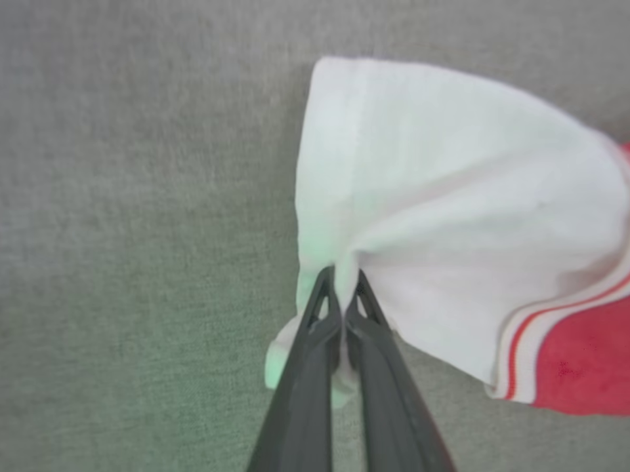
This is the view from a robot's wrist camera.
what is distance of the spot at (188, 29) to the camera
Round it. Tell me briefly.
Depth: 5 inches.
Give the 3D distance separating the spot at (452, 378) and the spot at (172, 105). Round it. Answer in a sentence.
I get 6 inches.
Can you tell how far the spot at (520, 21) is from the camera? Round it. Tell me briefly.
Somewhere near 5 inches.
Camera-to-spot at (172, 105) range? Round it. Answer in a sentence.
The depth is 5 inches.
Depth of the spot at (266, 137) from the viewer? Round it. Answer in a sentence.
It's about 5 inches away.
